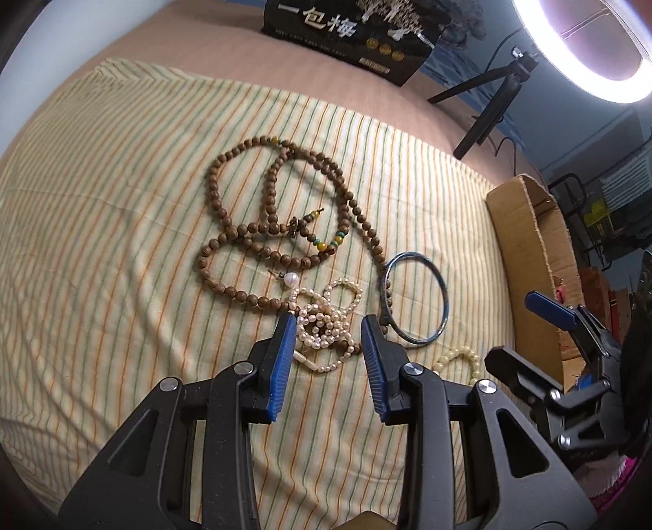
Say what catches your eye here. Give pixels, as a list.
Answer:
- tangled pearl strand (326, 322)
- striped cloth (102, 204)
- long brown bead necklace (261, 228)
- blue bangle (416, 302)

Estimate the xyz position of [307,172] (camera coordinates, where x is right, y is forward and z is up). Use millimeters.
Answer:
(-15, 183, 65)

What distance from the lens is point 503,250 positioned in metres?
0.245

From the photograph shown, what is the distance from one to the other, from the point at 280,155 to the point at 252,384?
0.520ft

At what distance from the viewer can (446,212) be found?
0.231 m

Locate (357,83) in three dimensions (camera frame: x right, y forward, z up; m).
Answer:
(0.039, 0.266, 0.223)

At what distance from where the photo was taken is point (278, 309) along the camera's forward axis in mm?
141

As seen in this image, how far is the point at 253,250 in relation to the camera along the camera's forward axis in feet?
0.481

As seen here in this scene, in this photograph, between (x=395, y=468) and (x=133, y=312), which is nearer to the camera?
(x=133, y=312)

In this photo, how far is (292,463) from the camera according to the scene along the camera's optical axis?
114 millimetres

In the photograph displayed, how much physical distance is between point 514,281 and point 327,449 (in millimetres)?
253

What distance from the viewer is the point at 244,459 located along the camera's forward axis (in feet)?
0.133

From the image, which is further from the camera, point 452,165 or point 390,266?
point 452,165

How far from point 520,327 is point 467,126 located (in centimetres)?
35.2

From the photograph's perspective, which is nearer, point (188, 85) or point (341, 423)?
point (341, 423)

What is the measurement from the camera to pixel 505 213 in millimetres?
239

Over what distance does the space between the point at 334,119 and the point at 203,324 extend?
206 mm

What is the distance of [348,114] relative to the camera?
0.226 meters
